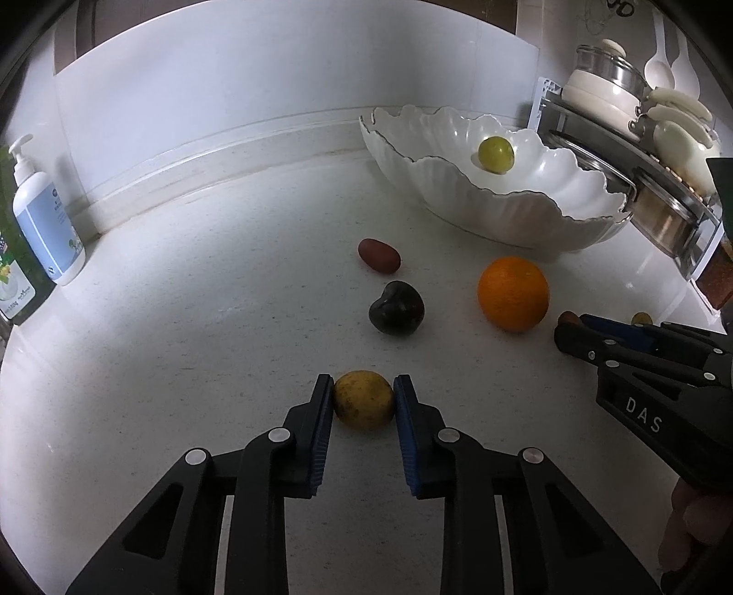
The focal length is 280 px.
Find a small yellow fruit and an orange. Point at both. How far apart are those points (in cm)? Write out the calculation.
Small yellow fruit: at (362, 395), depth ≈ 10.3 cm
Orange: at (512, 288), depth ≈ 13.5 cm
Offset across the image ≈ 9.1 cm
Depth offset = 13.5 - 10.3 = 3.2 cm
Distance = √(offset across the image² + depth offset²) = √(9.1² + 3.2²) = 9.6 cm
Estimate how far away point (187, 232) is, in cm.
22.0
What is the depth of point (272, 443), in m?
0.07
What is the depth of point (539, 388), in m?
0.13
